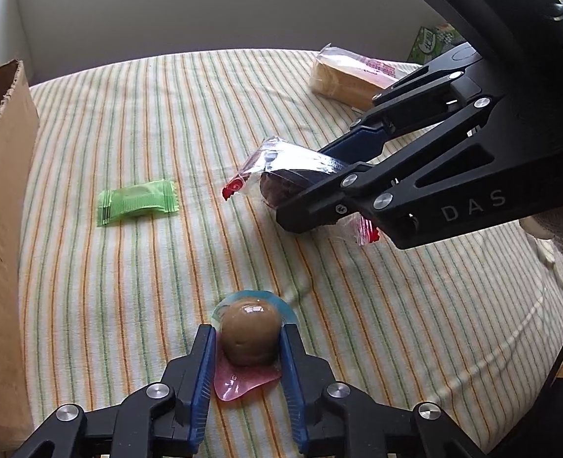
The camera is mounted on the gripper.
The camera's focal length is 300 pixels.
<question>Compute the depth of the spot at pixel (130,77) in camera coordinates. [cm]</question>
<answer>21 cm</answer>
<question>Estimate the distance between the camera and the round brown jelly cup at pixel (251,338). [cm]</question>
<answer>10 cm</answer>
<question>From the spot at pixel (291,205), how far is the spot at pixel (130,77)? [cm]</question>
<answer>19 cm</answer>
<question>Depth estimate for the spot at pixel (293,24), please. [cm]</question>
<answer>62 cm</answer>
